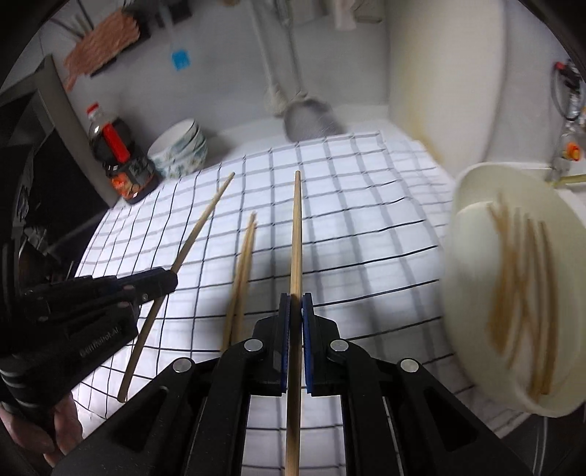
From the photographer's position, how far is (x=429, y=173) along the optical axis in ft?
0.966

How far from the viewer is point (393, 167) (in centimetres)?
31.1

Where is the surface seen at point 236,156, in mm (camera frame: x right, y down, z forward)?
(-119, -192, 427)

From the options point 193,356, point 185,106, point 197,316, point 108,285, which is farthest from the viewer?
point 185,106

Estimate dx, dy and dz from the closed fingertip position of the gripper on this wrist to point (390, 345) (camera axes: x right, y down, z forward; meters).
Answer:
(0.085, 0.049, 0.045)

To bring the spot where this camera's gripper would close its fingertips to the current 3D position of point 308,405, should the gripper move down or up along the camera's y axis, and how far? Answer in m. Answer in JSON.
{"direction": "down", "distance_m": 0.096}

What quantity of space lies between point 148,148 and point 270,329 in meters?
0.551

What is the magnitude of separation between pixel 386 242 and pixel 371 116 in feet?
1.149

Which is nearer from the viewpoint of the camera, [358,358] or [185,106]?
[358,358]

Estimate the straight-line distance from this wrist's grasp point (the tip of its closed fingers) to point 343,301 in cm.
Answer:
9.6

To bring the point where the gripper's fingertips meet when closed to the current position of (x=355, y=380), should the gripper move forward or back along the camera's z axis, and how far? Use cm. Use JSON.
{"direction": "back", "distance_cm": 6.8}

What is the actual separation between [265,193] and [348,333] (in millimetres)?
228

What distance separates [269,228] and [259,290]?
8.7 cm

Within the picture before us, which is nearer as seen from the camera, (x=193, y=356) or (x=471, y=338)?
(x=471, y=338)

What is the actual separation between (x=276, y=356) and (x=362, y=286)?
0.158 metres

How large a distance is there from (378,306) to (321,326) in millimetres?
128

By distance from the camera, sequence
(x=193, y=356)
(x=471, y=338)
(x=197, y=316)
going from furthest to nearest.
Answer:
(x=197, y=316)
(x=193, y=356)
(x=471, y=338)

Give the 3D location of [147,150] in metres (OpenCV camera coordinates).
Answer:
(-0.356, -0.240, 0.423)

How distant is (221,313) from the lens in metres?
0.226

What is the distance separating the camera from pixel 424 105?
0.278 meters

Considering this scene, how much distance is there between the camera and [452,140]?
0.248m

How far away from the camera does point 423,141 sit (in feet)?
1.063

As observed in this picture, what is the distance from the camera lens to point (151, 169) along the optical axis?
1.377 feet

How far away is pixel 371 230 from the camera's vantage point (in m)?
0.251

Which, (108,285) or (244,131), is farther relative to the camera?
(244,131)

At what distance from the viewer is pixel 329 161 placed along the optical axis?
1.100 feet

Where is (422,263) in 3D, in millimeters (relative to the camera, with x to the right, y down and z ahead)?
(136, 15, 212)
